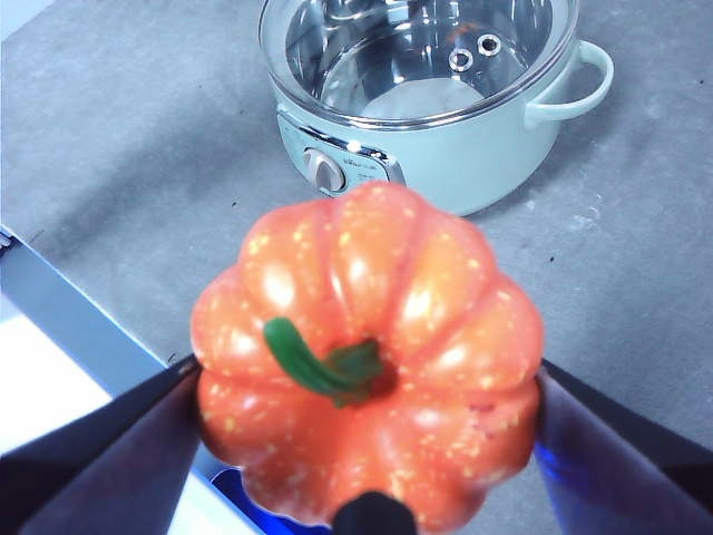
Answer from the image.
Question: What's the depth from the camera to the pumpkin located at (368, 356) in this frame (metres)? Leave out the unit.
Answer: 0.091

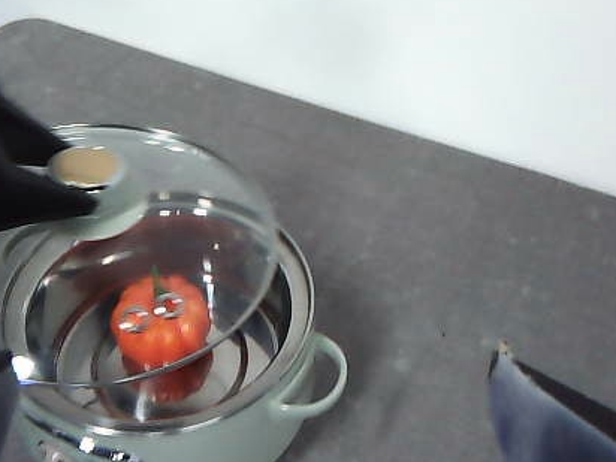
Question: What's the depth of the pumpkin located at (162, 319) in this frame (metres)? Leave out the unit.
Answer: 0.522

